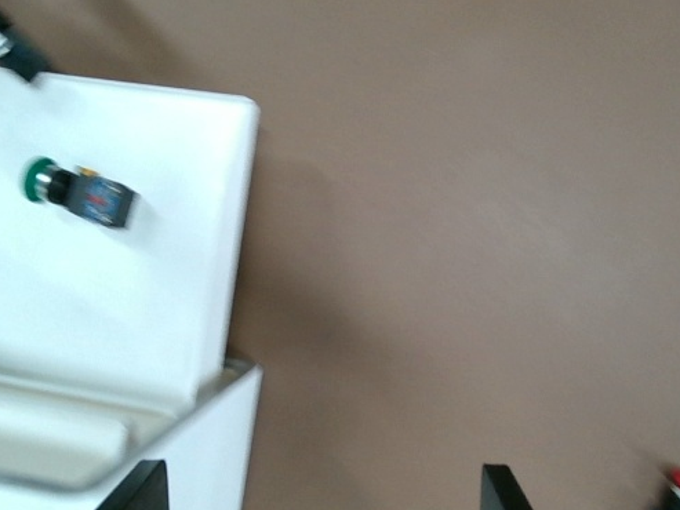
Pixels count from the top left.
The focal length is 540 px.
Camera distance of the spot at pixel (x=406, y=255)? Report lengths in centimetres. 49.2 centimetres.
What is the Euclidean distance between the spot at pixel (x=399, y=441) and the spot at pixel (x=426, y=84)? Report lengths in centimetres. 33.2 centimetres.
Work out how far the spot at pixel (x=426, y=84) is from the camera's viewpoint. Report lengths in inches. 19.1 inches.
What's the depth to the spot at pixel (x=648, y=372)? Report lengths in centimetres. 46.0 centimetres.
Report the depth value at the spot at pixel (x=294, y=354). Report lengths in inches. 20.2 inches.
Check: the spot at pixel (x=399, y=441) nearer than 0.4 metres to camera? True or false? False.
